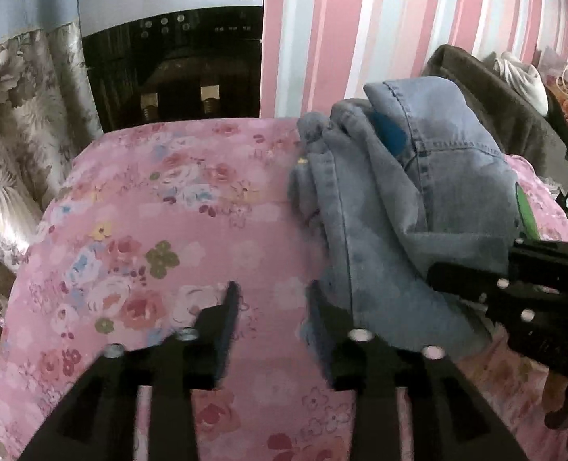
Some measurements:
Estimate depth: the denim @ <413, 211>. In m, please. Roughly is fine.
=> 0.14 m
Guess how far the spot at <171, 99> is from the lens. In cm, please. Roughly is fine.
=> 45 cm
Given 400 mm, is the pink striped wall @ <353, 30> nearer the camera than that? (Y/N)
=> N
